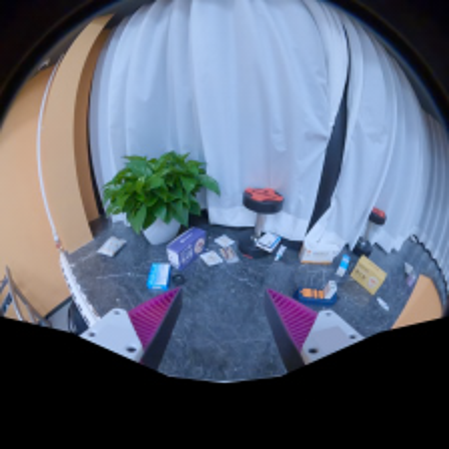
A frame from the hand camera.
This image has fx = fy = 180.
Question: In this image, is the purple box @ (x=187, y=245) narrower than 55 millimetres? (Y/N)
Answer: N

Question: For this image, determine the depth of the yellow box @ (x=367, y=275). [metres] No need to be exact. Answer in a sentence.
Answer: Measured from the camera, the yellow box @ (x=367, y=275) is 0.54 metres away.

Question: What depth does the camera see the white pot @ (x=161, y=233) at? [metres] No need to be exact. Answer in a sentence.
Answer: The white pot @ (x=161, y=233) appears at a camera distance of 0.73 metres.

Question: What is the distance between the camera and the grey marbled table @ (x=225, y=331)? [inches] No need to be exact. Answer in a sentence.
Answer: In this image, the depth of the grey marbled table @ (x=225, y=331) is roughly 18 inches.

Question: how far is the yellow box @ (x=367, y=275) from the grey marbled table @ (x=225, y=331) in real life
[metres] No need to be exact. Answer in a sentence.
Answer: The 3D distance between the grey marbled table @ (x=225, y=331) and the yellow box @ (x=367, y=275) comes to 0.64 metres.

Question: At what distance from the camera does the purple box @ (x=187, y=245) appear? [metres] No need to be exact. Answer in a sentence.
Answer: The depth of the purple box @ (x=187, y=245) is 0.65 metres.

